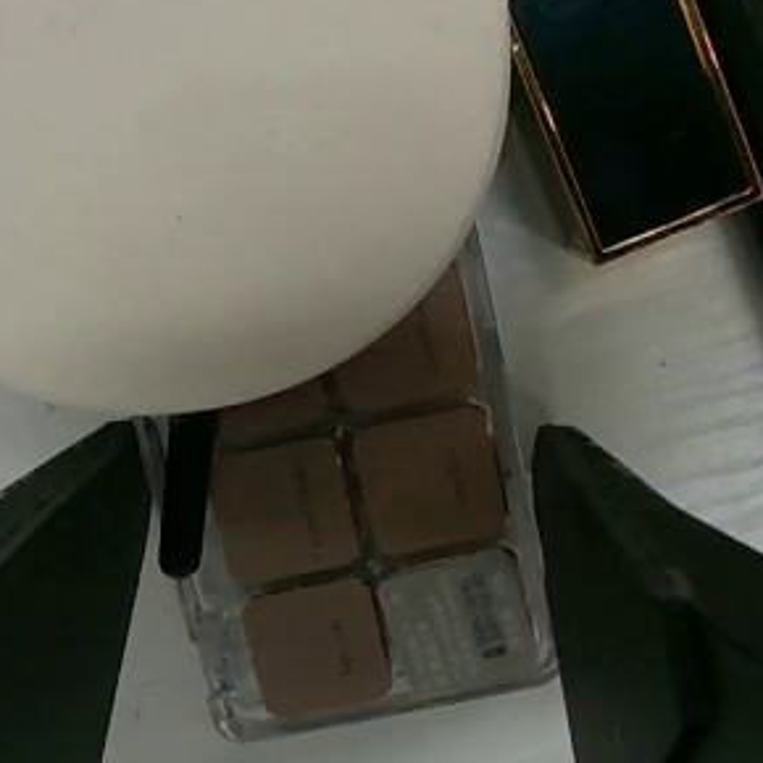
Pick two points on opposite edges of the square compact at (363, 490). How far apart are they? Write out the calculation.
Real span ≈ 4.3 cm
Opposite edges: (206, 523), (521, 459)
Span in pixels = √((521 − 206)² + (523 − 459)²) = 321 px
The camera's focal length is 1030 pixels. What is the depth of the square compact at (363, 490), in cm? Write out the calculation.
Distance = focal length × real span ÷ span in pixels = 1030 × 4.3 ÷ 321 = 13.8 cm
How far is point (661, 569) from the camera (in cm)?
9.1
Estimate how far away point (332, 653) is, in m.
0.14
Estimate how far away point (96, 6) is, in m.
0.10
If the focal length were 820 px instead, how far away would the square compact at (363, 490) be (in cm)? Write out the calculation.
Distance = focal length × real span ÷ span in pixels = 820 × 4.3 ÷ 321 = 11.0 cm
